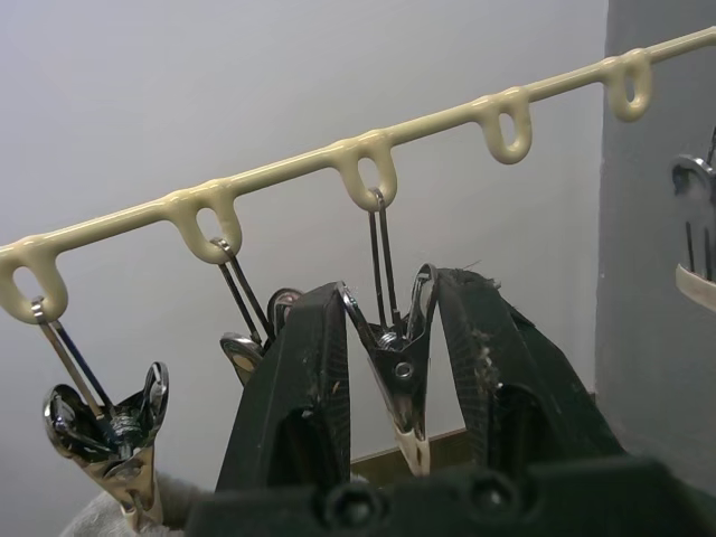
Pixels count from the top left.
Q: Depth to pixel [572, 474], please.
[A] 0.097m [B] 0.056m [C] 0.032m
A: B
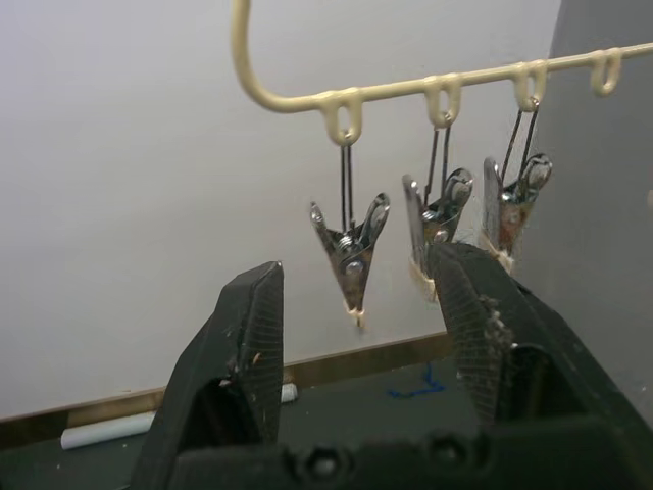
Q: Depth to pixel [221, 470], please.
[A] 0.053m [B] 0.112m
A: A
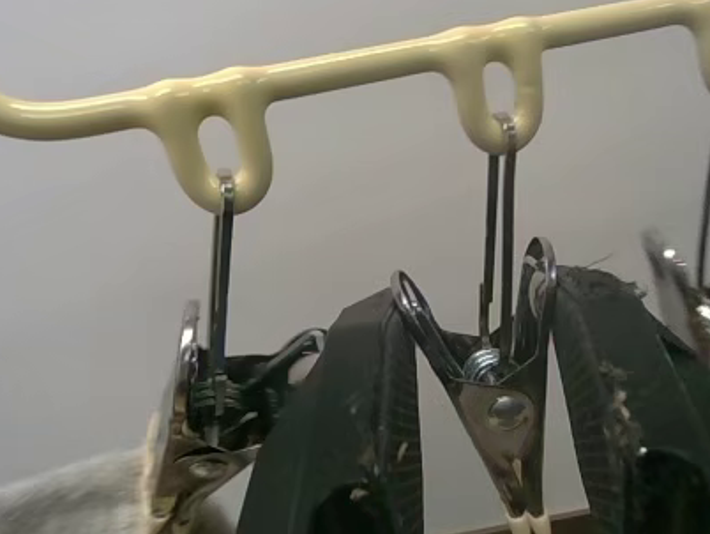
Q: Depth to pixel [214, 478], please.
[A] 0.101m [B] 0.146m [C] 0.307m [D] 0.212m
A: B
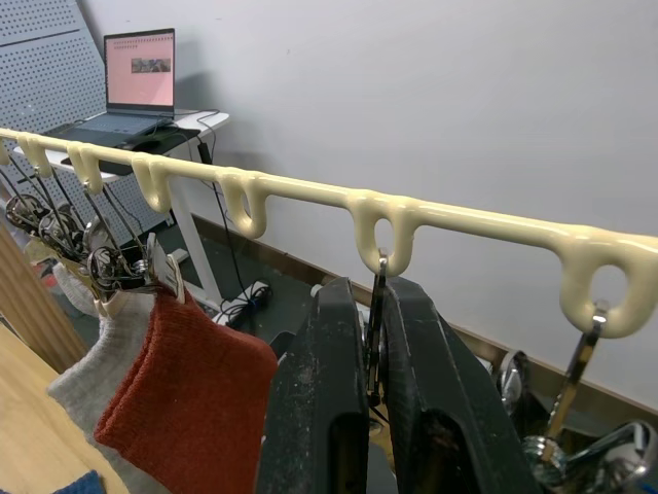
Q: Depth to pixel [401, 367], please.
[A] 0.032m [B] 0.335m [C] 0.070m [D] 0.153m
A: C
